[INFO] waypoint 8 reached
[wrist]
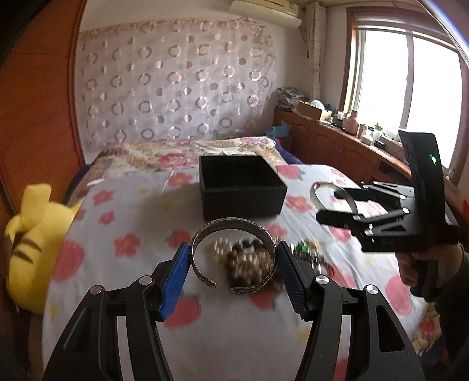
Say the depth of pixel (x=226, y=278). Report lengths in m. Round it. 0.2 m
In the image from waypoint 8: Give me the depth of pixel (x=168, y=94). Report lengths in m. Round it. 1.6 m
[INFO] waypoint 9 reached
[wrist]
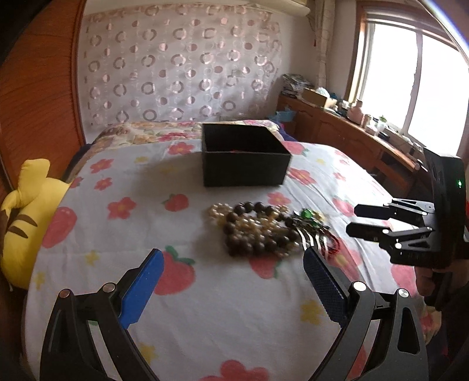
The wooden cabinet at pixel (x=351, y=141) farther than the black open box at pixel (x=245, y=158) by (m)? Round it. 1.0 m
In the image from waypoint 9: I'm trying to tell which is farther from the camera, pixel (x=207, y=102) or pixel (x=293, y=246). pixel (x=207, y=102)
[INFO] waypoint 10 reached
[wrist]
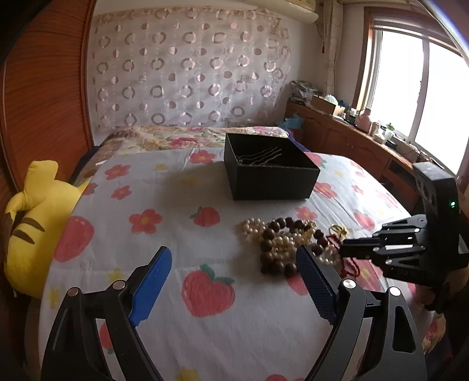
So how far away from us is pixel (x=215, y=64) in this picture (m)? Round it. 1.5 m
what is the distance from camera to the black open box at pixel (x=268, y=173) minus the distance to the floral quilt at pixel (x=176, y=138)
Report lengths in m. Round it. -0.9 m
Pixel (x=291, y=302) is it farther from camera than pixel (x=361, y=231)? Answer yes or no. no
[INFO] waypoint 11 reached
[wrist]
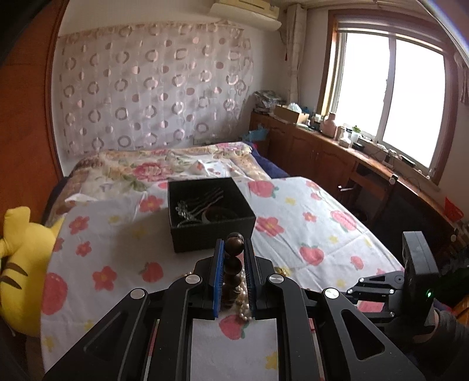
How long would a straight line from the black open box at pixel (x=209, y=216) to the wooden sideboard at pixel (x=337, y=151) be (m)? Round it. 1.4 m
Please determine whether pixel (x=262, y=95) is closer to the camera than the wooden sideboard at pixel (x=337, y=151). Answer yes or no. no
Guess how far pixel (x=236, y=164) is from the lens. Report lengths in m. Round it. 1.2 m
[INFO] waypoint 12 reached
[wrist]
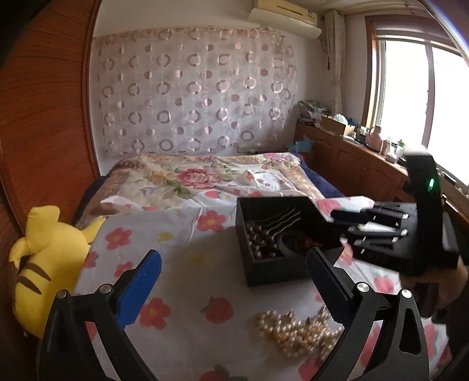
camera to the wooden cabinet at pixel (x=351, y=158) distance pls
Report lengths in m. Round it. 1.3 m
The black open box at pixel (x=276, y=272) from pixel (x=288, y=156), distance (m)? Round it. 1.3 m
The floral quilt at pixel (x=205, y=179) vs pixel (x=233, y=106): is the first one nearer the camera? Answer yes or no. yes
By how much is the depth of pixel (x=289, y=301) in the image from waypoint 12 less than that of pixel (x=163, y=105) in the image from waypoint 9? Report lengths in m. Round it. 1.5 m
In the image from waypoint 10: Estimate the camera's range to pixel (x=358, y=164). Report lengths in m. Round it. 1.2 m
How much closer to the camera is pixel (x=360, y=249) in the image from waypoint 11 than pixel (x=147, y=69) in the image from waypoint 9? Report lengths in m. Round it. 1.1 m
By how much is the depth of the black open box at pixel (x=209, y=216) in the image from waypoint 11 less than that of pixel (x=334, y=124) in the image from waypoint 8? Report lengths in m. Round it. 1.2 m
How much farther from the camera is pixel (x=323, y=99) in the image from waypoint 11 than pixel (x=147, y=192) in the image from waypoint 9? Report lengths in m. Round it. 1.4 m
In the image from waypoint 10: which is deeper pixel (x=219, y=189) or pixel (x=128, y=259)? pixel (x=219, y=189)
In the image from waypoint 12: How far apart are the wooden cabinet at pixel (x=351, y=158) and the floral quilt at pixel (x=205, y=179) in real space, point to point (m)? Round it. 1.3 m
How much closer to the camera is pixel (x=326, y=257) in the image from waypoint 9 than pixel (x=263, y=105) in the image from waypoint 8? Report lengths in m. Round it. 1.8 m
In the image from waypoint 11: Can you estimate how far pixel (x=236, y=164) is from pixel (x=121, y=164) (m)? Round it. 0.8 m
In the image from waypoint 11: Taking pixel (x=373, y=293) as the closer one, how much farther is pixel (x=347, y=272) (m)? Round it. 0.1 m
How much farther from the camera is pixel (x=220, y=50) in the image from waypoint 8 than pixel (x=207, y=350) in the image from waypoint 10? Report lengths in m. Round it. 1.4 m
